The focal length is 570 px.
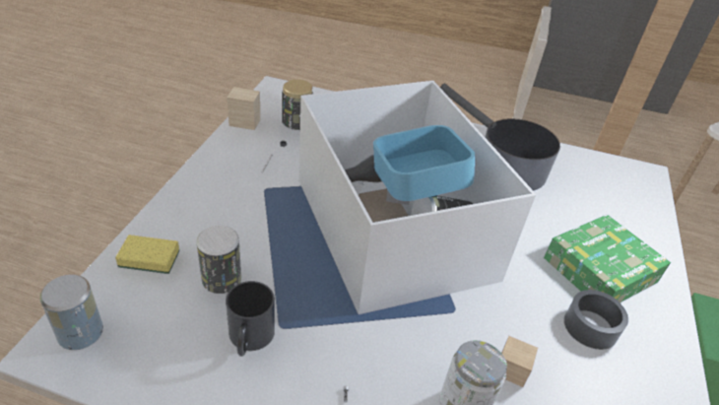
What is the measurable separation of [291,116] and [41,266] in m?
1.251

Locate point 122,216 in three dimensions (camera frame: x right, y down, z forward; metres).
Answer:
(-0.964, 0.056, 2.280)

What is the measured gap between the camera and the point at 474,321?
1.044m

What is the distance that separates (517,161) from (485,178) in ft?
0.690

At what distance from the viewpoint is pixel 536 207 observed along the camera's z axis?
4.296 ft

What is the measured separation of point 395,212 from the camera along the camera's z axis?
1.204 metres

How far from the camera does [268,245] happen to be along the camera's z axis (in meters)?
1.139

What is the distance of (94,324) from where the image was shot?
35.79 inches

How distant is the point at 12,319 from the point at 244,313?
51.33 inches

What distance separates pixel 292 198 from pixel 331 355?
41.0 cm

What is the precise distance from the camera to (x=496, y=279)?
1112 mm

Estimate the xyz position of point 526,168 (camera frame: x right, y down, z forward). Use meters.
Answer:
(0.373, -0.075, 1.300)

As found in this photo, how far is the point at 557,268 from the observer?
115.9cm

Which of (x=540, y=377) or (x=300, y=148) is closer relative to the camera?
(x=540, y=377)

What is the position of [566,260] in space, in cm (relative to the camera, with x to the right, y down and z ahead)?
(40.3, 11.3, 113.2)

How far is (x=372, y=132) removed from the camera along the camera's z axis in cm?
128.8

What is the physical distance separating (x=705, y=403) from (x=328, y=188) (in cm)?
72.9

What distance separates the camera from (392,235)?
36.21 inches

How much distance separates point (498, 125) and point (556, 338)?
0.570 metres
